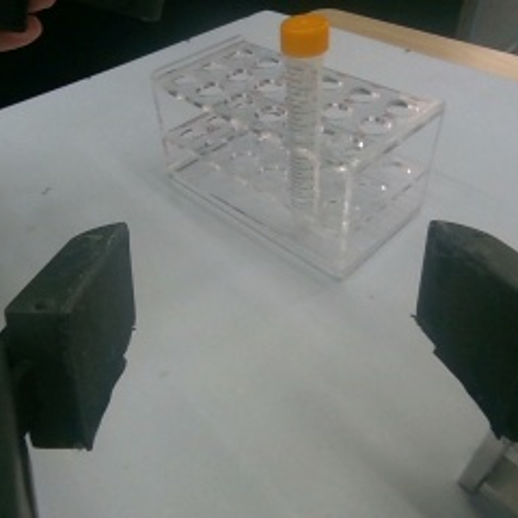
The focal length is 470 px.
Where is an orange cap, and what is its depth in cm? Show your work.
Position in the image: (305, 26)
Edge pixels: (281, 35), (326, 35)
Size in pixels = 326 − 281 = 45 px
Real size ≈ 1.9 cm
Depth = focal length × real size / size in pixels = 470 × 1.9 / 45 = 19.8 cm
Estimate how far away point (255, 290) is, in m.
0.255
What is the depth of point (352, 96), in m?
0.263
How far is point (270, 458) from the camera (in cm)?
19.1
